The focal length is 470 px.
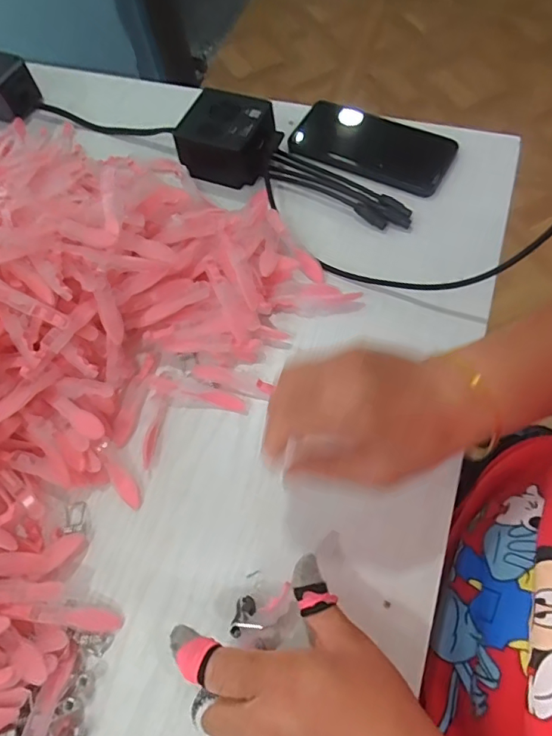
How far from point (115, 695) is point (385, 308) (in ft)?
1.112

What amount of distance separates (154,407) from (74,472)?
0.073 meters

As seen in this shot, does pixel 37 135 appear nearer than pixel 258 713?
No

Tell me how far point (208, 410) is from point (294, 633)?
0.541 ft

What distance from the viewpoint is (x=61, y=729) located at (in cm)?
28.2

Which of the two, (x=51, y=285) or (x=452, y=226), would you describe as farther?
(x=452, y=226)

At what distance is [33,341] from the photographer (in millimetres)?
342

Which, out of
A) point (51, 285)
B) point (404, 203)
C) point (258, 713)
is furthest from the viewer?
point (404, 203)

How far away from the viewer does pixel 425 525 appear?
33.0 centimetres

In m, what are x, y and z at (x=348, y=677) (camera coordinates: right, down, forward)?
(0.036, 0.155, 0.238)

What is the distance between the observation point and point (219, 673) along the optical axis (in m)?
0.238

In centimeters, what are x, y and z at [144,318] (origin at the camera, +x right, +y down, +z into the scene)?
(-10.7, -4.0, 38.5)

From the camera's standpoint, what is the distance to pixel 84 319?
35.9cm

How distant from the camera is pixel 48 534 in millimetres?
337

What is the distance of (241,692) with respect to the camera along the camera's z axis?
23.6cm

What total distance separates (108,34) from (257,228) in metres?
1.464

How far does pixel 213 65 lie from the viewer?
1788mm

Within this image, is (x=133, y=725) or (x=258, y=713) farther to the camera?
(x=133, y=725)

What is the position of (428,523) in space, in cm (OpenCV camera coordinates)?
(10.6, 10.8, 32.9)

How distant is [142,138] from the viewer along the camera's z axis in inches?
20.22

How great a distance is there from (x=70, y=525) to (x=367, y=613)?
0.215 metres

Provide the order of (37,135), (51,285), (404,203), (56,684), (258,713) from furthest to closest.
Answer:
(37,135)
(404,203)
(51,285)
(56,684)
(258,713)

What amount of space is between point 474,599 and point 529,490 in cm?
9.0
